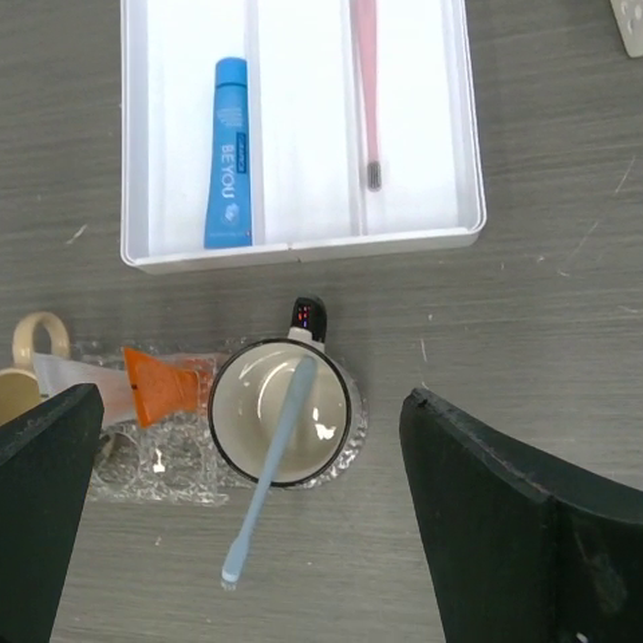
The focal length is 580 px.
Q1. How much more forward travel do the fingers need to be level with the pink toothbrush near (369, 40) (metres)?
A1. ~0.391 m

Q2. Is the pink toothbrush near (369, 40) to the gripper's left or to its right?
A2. right

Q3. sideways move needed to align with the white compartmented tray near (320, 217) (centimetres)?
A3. right: 5.4 cm

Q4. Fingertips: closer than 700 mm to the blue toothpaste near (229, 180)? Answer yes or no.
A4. yes

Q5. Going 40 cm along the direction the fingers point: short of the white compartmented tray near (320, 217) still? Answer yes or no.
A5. no

